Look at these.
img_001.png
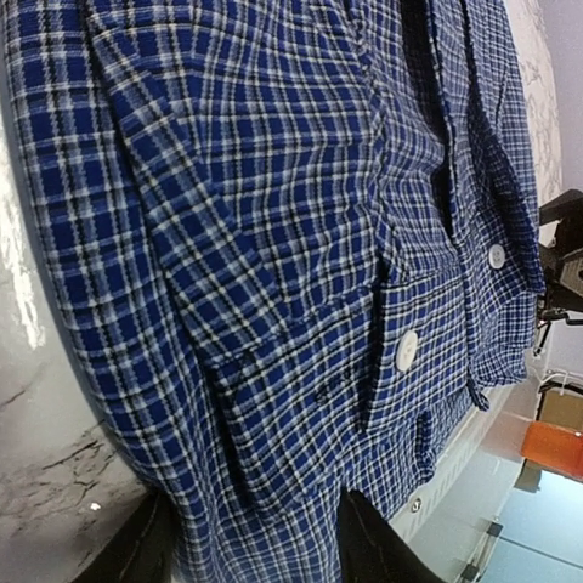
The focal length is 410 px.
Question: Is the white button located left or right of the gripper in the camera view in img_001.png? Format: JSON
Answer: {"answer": "right"}

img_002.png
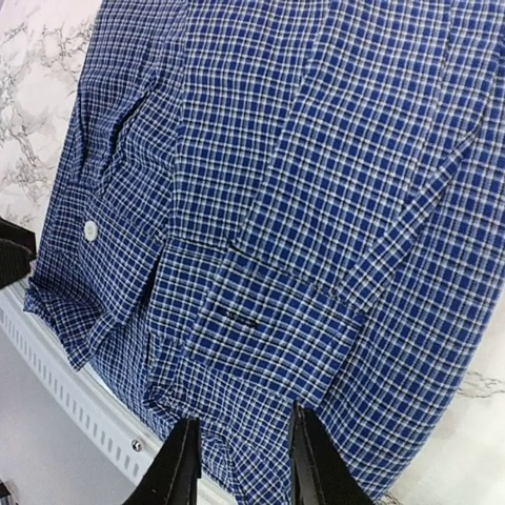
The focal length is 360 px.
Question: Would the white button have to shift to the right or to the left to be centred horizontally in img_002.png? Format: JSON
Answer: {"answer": "right"}

